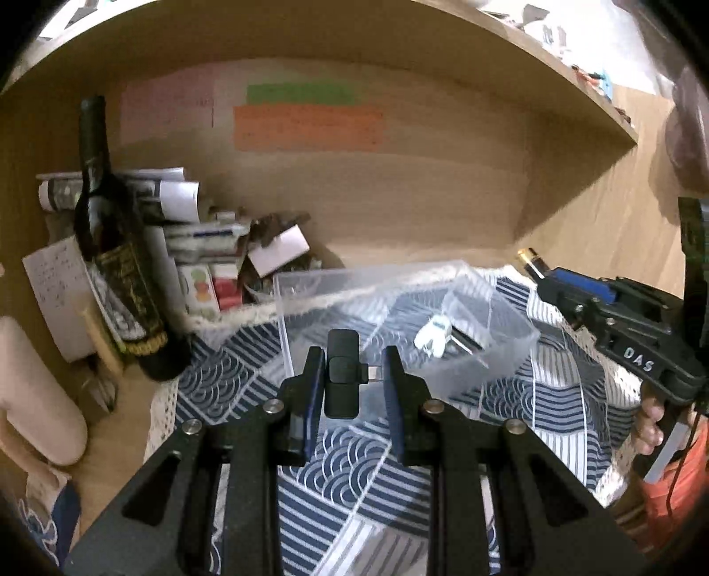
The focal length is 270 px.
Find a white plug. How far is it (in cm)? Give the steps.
Pixel: (434, 332)
Edge pixels: (425, 353), (445, 315)
Size in pixels = sqrt((445 - 425)^2 + (353 - 315)^2) = 43 px
True size ≈ 5.0 cm
Depth = focal length * true size / size in pixels = 270 * 5.0 / 43 = 31.4 cm
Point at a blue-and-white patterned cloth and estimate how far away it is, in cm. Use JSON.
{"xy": [523, 399], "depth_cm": 25.4}
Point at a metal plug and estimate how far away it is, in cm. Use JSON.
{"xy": [342, 375], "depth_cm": 11.7}
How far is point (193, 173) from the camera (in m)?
0.295
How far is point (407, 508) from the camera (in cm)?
16.1
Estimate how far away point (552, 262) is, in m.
0.404
